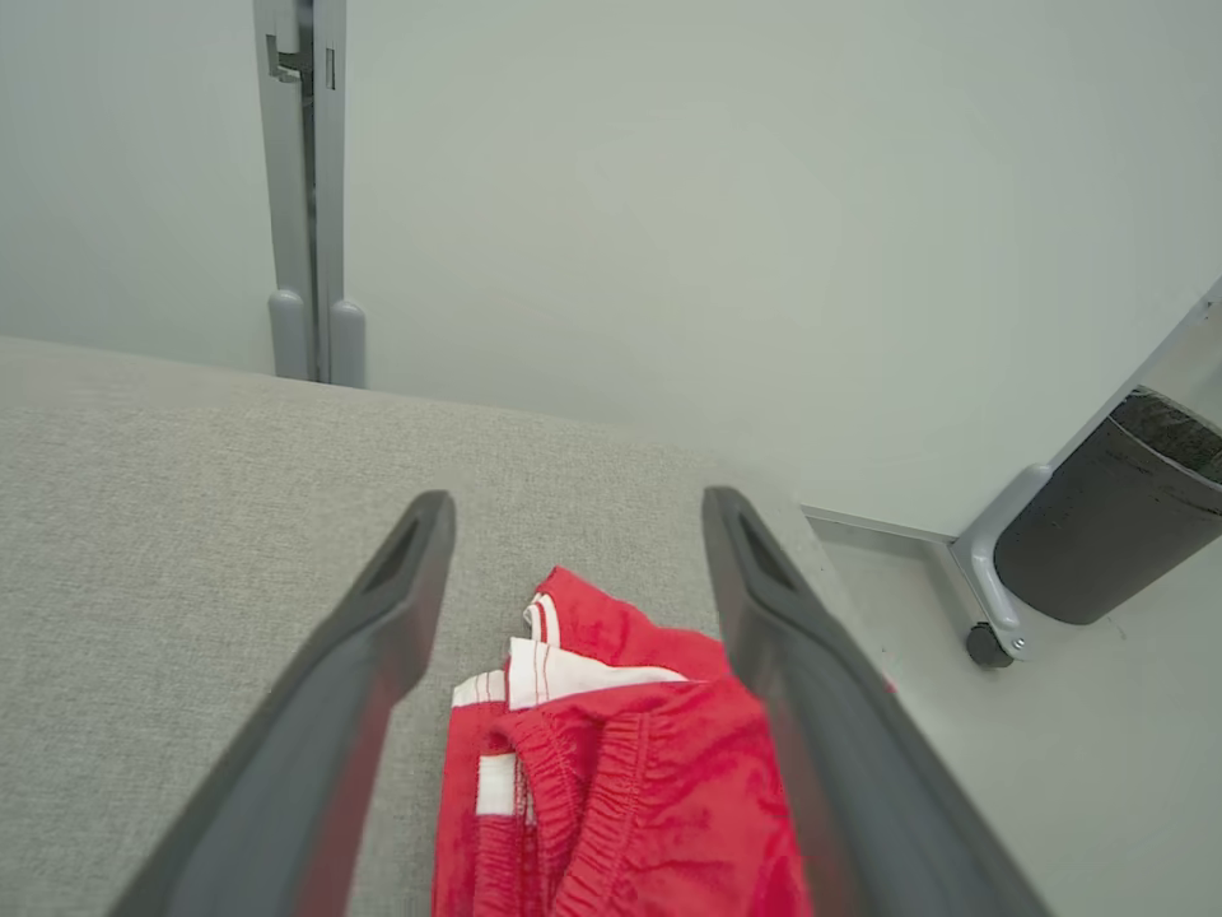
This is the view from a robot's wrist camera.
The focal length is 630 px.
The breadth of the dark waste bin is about 0.21m.
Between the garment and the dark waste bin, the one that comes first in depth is the garment.
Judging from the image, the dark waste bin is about 0.38m long.
